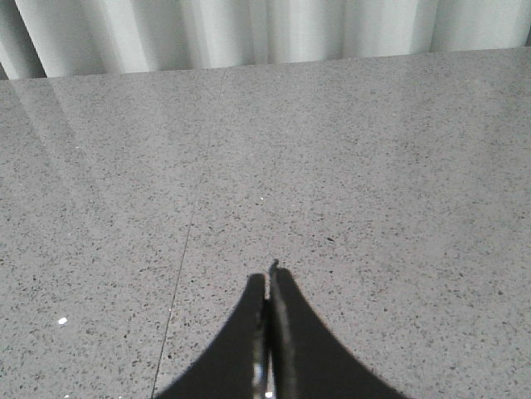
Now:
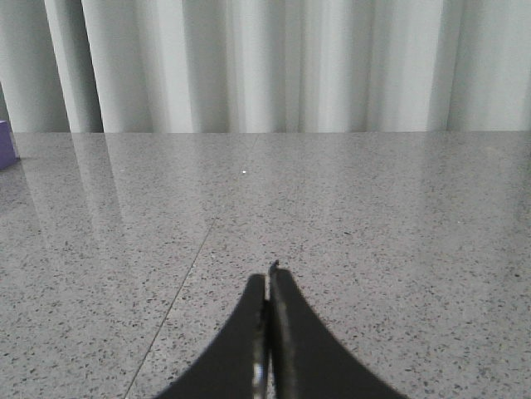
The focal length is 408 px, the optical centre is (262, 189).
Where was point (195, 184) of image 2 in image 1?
[162, 167]
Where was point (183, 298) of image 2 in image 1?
[168, 355]
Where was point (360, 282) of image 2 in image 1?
[346, 315]
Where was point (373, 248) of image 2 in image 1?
[358, 261]
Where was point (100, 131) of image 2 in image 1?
[42, 76]
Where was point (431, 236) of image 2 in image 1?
[416, 237]
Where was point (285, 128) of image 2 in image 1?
[254, 59]
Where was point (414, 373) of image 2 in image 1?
out of view
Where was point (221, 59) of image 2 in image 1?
out of view
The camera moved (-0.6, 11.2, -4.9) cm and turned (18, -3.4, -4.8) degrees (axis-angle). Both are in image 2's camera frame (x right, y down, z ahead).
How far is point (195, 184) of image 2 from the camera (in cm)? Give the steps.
In image 1: (162, 167)
Lens distortion: small
Corrected for the turn = (162, 167) rotated by (-18, 3.4, 4.8) degrees = (182, 289)
Shift in y = 289 - 184 = 105 px
Pixels from centre = 289 - 189 = 100 px
Depth = (focal length * move down - pixels from centre * move ahead) / shift = (408 * 11.2 - 100 * (-4.9)) / 105 = (4569.6 - (-490)) / 105 = 5059.6 / 105 = 48.2 cm
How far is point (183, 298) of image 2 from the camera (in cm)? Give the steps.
In image 1: (168, 355)
Lens distortion: small
Corrected for the turn = (168, 355) rotated by (-18, 3.4, 4.8) degrees = (155, 519)
Shift in y = 519 - 298 = 221 px
Pixels from centre = 519 - 189 = 330 px
Depth = (focal length * move down - pixels from centre * move ahead) / shift = (408 * 11.2 - 330 * (-4.9)) / 221 = (4569.6 - (-1617)) / 221 = 6186.6 / 221 = 28.0 cm
